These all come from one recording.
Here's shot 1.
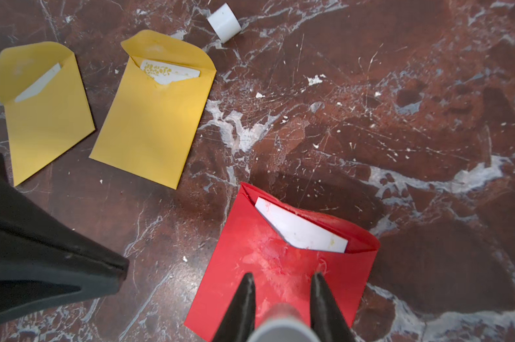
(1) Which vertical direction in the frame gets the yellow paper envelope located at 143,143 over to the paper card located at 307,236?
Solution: Down.
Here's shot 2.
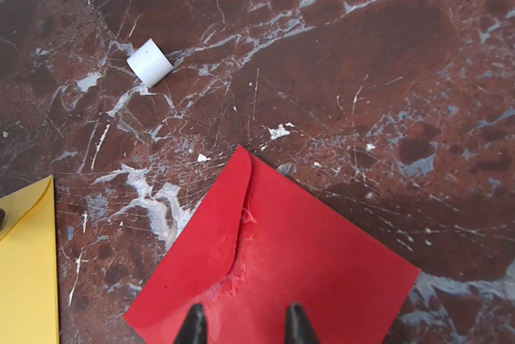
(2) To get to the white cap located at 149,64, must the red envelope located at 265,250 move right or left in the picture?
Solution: Left.
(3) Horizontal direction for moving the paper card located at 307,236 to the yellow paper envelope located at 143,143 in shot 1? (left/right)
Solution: Left.
